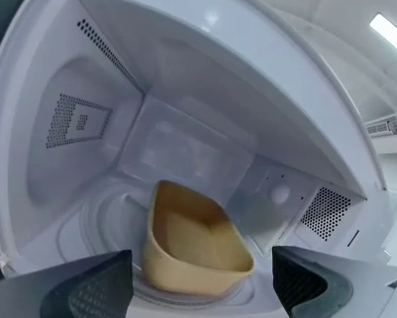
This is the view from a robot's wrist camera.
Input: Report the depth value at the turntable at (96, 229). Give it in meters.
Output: Looks like 0.133 meters.
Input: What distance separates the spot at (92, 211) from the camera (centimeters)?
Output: Looks like 15.4 centimeters.
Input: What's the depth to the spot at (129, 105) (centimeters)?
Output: Depth: 26.0 centimeters.
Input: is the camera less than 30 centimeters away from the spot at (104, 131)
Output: yes
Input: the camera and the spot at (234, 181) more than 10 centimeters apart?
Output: yes
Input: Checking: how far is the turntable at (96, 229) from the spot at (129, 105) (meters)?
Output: I'd say 0.216 meters.
